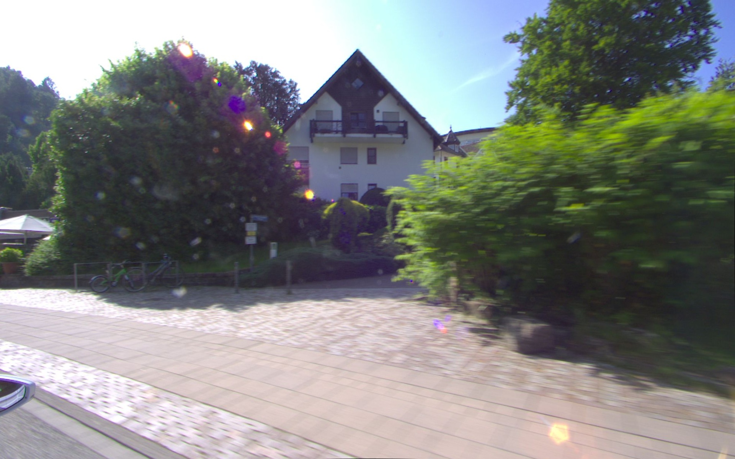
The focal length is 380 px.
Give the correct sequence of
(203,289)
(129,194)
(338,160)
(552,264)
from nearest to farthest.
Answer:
(552,264), (203,289), (129,194), (338,160)

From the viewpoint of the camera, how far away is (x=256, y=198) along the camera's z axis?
55.5 feet

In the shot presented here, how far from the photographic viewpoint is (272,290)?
10733 millimetres

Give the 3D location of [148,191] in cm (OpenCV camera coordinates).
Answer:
(-827, -166, 1417)

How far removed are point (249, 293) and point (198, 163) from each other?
28.2ft

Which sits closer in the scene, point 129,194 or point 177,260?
point 177,260

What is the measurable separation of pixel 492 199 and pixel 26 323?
8.75m

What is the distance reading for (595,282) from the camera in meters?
6.33

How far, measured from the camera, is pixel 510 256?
559cm

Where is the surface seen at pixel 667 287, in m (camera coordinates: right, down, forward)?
(3.93, 0.65, 4.94)

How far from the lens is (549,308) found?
19.4ft

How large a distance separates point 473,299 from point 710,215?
3592 mm

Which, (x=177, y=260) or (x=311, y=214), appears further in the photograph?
(x=311, y=214)

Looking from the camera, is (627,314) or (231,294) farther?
(231,294)

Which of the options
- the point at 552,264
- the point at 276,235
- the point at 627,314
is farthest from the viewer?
the point at 276,235

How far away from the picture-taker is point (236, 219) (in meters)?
16.8

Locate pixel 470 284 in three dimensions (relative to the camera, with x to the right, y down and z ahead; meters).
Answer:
(1.86, 0.83, 6.80)

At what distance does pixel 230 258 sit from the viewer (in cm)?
1568

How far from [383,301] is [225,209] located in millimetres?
10063

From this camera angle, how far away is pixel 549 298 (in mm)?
6287

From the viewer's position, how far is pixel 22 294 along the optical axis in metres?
11.2

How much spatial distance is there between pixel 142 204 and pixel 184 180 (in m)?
1.87

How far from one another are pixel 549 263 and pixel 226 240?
16143mm
